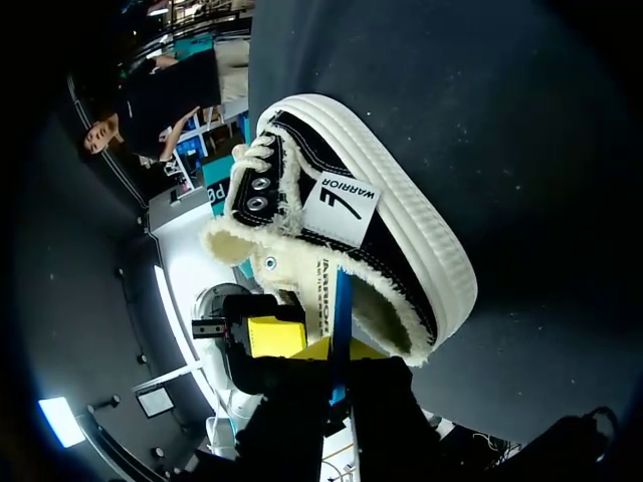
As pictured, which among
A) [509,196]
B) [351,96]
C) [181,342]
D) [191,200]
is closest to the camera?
[509,196]

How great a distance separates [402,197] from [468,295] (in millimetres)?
64

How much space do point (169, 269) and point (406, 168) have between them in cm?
310.8

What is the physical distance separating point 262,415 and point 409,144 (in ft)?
0.47

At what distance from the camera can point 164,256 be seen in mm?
2207

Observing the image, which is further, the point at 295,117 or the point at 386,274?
the point at 295,117

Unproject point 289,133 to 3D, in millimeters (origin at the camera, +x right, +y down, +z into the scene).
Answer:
(-32, -87, 131)

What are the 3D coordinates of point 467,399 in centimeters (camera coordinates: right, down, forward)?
(12.1, 13.1, 13.1)

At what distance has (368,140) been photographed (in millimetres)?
121

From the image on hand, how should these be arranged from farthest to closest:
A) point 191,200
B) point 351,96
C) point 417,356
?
1. point 191,200
2. point 351,96
3. point 417,356

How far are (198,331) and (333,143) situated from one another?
0.20 meters

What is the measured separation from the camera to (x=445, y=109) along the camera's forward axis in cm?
7.3

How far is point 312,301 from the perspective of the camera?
0.437 ft

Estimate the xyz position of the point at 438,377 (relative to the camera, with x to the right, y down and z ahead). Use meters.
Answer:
(0.102, 0.120, 0.165)

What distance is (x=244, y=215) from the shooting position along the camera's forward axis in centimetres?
9.9

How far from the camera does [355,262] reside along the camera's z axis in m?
0.09

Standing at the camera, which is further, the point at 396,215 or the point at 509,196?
the point at 396,215

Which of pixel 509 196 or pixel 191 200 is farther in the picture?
pixel 191 200

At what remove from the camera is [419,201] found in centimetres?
10.8

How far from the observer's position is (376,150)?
0.12 metres

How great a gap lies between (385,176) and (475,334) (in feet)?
0.39

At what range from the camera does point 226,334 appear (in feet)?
0.58

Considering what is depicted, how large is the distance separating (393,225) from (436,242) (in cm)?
2.4
